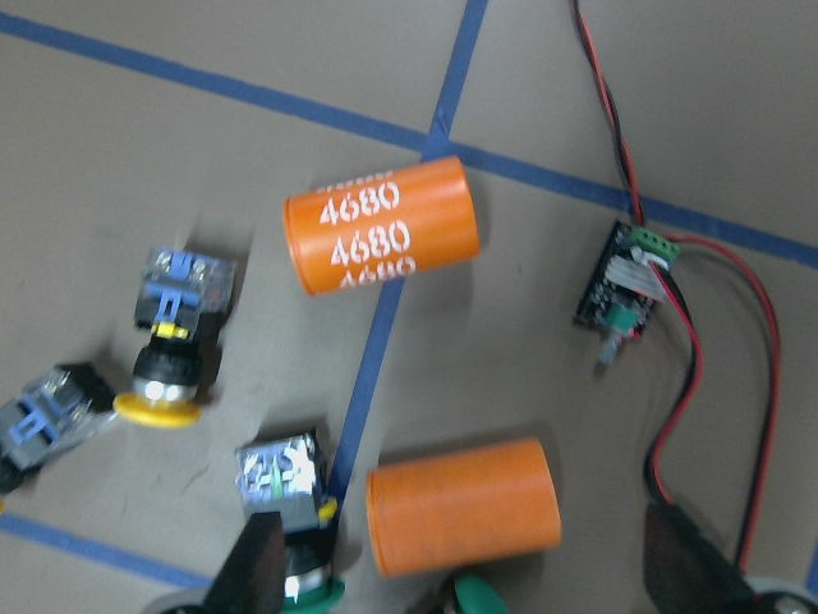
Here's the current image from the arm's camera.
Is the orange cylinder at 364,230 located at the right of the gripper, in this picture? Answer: no
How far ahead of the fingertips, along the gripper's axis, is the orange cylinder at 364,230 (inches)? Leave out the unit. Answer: 3.8
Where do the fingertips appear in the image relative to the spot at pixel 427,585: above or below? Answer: above
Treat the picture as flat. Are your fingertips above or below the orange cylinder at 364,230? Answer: below
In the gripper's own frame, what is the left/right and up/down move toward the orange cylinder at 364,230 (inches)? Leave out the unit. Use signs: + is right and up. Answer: -1.3, 3.1
